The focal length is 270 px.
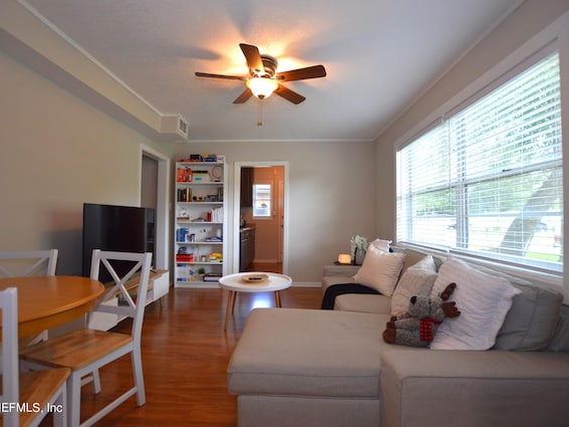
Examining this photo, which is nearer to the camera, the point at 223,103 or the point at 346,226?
the point at 223,103

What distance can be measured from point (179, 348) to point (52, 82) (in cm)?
252

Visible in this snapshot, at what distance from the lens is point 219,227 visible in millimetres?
4601

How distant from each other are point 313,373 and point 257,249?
6002 mm

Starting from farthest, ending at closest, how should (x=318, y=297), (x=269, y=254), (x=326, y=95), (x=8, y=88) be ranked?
1. (x=269, y=254)
2. (x=318, y=297)
3. (x=326, y=95)
4. (x=8, y=88)

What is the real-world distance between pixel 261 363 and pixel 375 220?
12.0 ft

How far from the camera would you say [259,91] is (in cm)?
228

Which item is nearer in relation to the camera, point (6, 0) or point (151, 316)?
point (6, 0)

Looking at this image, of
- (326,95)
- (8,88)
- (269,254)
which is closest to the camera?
(8,88)

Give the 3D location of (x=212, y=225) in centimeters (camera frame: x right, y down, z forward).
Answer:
(-127, 21, 463)

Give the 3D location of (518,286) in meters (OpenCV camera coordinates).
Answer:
(1.20, 0.38, 1.42)

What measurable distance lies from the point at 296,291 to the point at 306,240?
0.88 metres

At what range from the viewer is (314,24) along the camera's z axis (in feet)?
6.19

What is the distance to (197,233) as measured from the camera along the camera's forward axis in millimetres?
4589

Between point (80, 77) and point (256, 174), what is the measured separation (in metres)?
5.14

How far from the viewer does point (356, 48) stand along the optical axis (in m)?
2.16

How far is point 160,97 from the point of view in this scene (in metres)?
3.01

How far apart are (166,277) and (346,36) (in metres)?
3.29

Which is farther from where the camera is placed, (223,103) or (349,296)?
(223,103)

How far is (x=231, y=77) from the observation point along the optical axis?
2.14 metres

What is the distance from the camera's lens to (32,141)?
1994 mm

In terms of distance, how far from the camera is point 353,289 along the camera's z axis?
8.81ft

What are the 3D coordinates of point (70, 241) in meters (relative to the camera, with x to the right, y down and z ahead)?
(-1.99, 0.26, 2.40)
